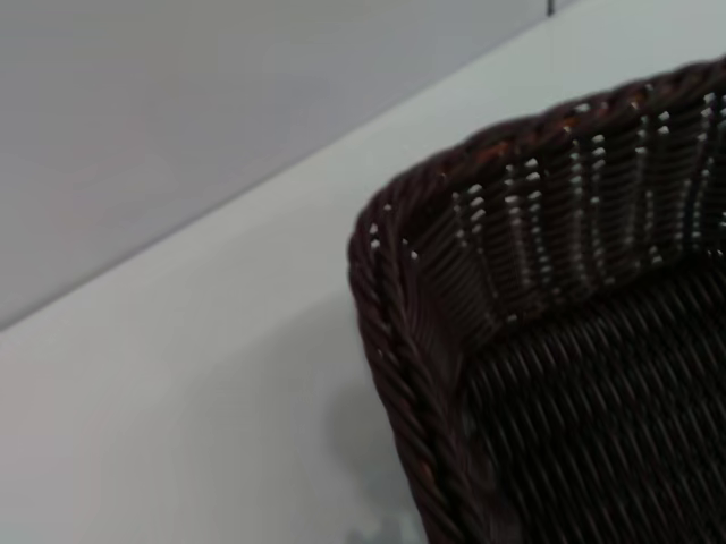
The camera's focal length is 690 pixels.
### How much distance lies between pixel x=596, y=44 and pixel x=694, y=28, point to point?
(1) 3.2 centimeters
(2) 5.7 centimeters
(2)

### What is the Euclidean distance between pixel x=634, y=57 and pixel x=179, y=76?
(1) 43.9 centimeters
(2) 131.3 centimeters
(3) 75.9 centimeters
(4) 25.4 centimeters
(4)

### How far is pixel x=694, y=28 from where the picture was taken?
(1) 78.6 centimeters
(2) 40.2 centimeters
(2)

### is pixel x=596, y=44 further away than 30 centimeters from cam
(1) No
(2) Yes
(2)

